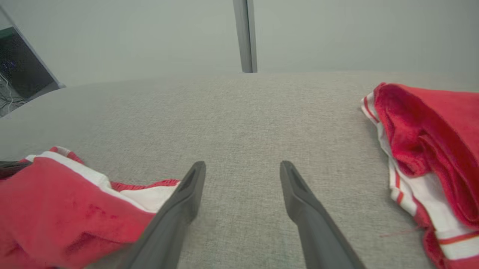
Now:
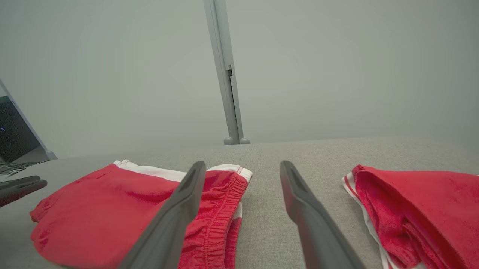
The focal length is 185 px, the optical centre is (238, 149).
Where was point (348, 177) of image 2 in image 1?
[369, 97]
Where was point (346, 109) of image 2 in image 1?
[376, 43]
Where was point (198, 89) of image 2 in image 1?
[210, 11]
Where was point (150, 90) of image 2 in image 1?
[157, 13]
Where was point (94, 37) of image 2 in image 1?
out of view
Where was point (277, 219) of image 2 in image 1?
[288, 133]
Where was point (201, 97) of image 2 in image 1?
[213, 22]
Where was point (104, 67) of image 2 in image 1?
out of view
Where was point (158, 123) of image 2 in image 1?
[167, 54]
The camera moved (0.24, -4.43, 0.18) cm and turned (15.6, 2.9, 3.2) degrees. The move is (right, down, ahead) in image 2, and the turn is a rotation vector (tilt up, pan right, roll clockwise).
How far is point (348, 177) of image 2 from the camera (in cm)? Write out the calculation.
Match in image 1: (369, 97)
Lens distortion: small
Without the rotation = (369, 97) rotated by (-15.6, -2.9, -3.2) degrees = (349, 143)
Disparity in y = 143 - 177 = -34 px
Pixels from centre = 143 - 149 = -6 px
Depth = (focal length × move down - pixels from centre × move ahead) / disparity = (185 × (-4.43) - (-6) × 0.18) / (-34) = (-819.55 - (-1.08)) / (-34) = -818.47 / (-34) = 24.1 cm
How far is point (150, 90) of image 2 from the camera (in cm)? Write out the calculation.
Match in image 1: (157, 13)
Lens distortion: small
Without the rotation = (157, 13) rotated by (-15.6, -2.9, -3.2) degrees = (152, 81)
Disparity in y = 81 - 90 = -9 px, too small to triangulate
Depth by eye ≈ 70.2 cm
